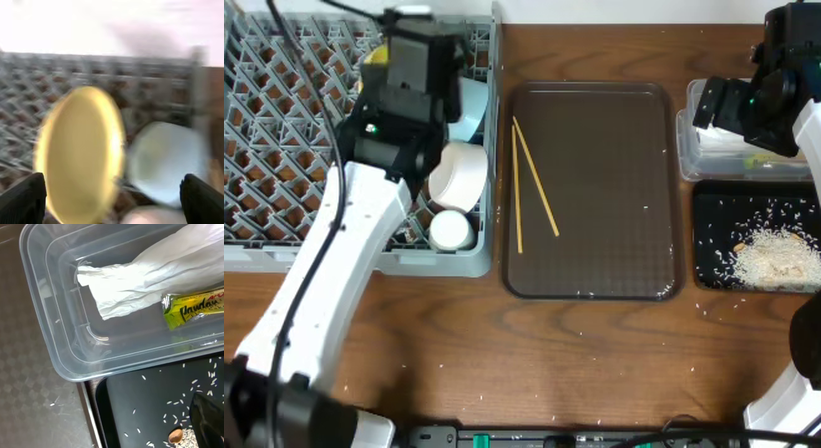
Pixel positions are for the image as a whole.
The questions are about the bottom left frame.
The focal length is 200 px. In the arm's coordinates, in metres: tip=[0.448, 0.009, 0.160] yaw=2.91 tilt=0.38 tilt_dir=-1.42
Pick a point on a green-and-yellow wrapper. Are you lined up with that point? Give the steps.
Green-and-yellow wrapper: pixel (220, 295)
Spot straight below the gripper: (100, 373)
Error right in the image: about 0.117 m
Error up in the image: about 0.069 m
Image right, in the arm's axes = (cos(yaw), sin(yaw)) = (cos(2.91), sin(2.91)) = (-0.973, 0.230)
Image up, in the arm's axes = (-sin(yaw), cos(yaw)) = (-0.230, -0.973)
Move = error right * image right + error up * image up = 0.117 * (-0.973, 0.230) + 0.069 * (-0.230, -0.973) = (-0.130, -0.040) m
Goal = tip + move = (0.448, 0.009) + (-0.130, -0.040) = (0.318, -0.031) m
Distance to move = sqrt((-0.130)^2 + (-0.040)^2) = 0.136 m
Lined up (within 0.02 m)? 0.136 >= 0.02, so no
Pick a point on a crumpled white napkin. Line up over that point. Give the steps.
Crumpled white napkin: pixel (171, 267)
Spot straight below the gripper: (100, 373)
Error right in the image: about 0.068 m
Error up in the image: about 0.099 m
Image right, in the arm's axes = (cos(yaw), sin(yaw)) = (cos(2.91), sin(2.91)) = (-0.973, 0.230)
Image up, in the arm's axes = (-sin(yaw), cos(yaw)) = (-0.230, -0.973)
Move = error right * image right + error up * image up = 0.068 * (-0.973, 0.230) + 0.099 * (-0.230, -0.973) = (-0.089, -0.081) m
Goal = tip + move = (0.448, 0.009) + (-0.089, -0.081) = (0.359, -0.072) m
Distance to move = sqrt((-0.089)^2 + (-0.081)^2) = 0.120 m
Lined up to begin with (within 0.02 m)? 0.120 >= 0.02, so no
